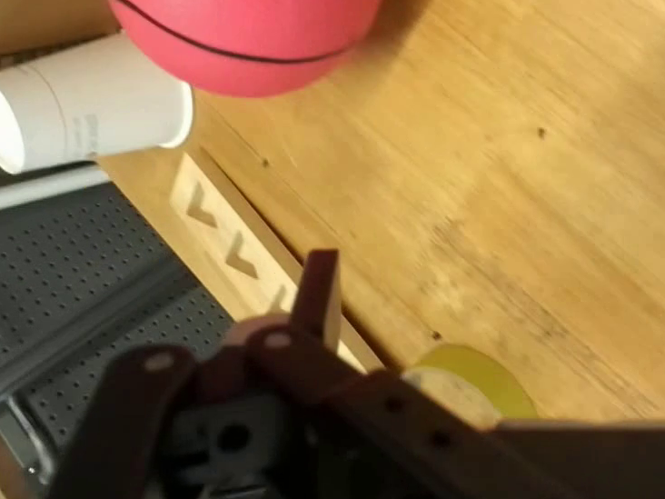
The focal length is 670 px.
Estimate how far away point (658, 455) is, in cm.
9.0
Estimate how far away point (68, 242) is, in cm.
110.2
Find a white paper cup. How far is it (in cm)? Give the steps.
Pixel: (83, 104)
Endpoints: (72, 48), (90, 157)
Size in the image = sqrt((90 - 72)**2 + (157 - 48)**2) = 110 px
Real size ~ 6.8 cm
Depth = focal length * real size / size in the image = 670 * 6.8 / 110 = 41.4 cm
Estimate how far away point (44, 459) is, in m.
0.88
